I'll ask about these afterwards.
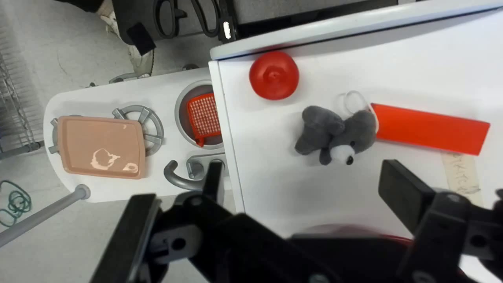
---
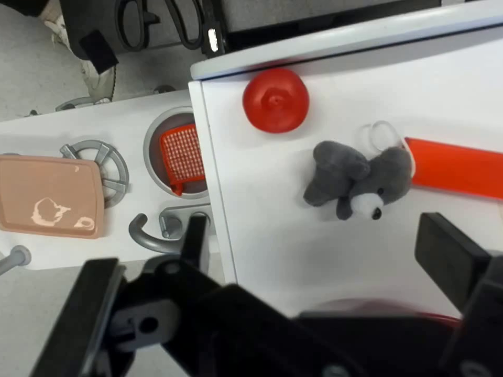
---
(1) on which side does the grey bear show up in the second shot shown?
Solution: right
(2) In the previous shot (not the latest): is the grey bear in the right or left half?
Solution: right
